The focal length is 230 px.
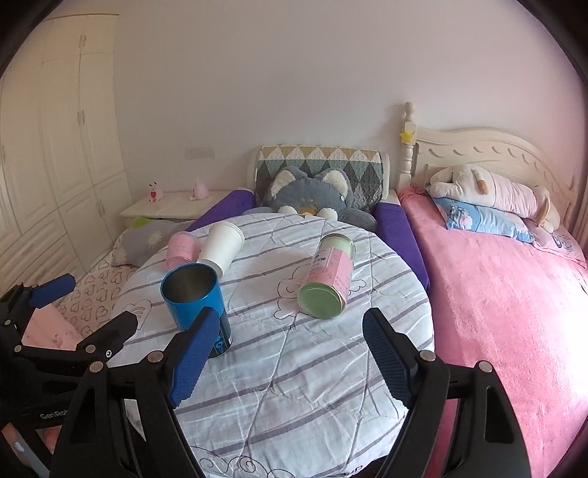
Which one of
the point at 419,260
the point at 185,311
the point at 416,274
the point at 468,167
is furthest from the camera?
the point at 468,167

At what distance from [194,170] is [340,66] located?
3.871 feet

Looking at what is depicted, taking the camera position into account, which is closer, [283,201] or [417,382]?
[417,382]

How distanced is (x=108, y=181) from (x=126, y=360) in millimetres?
1951

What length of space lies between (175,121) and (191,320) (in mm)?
1616

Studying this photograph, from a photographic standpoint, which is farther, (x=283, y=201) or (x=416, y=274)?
(x=283, y=201)

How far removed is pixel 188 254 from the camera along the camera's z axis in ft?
1.23

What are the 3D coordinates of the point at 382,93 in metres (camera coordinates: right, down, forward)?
(0.492, -0.840, 0.909)

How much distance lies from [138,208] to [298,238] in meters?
1.50

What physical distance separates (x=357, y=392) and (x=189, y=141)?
1647mm

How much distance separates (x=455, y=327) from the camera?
43.5 cm

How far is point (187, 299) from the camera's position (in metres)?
0.25

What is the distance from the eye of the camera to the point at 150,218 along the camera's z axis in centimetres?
128.1

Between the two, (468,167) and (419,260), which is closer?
(419,260)

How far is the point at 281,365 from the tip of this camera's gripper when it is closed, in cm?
15.2

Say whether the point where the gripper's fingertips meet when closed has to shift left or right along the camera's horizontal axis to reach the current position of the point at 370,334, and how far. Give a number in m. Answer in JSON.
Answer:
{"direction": "right", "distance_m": 0.039}

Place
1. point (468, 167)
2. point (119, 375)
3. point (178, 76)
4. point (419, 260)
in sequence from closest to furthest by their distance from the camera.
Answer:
point (119, 375)
point (419, 260)
point (468, 167)
point (178, 76)

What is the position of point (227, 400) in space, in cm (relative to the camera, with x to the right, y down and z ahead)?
(-6.9, 16.3, 20.4)

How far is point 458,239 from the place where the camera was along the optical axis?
0.72 m

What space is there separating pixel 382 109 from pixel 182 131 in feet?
4.24

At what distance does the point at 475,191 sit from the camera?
79.8 centimetres

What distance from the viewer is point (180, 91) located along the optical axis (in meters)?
1.13

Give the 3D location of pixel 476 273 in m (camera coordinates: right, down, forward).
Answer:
(0.613, 0.071, 0.554)

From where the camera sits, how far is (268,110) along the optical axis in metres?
1.12

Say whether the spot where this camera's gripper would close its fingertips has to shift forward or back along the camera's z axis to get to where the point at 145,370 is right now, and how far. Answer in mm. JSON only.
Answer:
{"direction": "back", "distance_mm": 67}

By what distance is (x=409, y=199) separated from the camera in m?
1.05

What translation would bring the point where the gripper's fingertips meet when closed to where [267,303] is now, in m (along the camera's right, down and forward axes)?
(-0.035, 0.040, 0.206)
